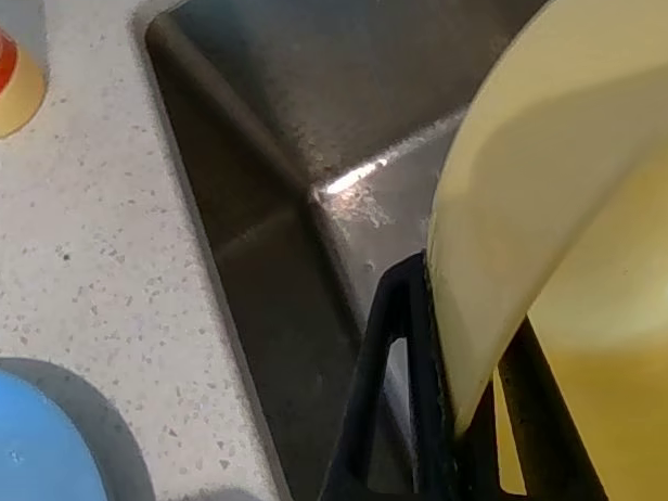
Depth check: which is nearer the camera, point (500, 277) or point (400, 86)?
Point (500, 277).
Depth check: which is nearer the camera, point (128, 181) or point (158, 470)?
Point (158, 470).
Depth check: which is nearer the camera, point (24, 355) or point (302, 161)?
Point (24, 355).
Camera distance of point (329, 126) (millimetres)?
483 mm.
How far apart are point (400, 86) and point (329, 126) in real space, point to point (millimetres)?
54 mm.
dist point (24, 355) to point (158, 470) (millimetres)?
97 mm.
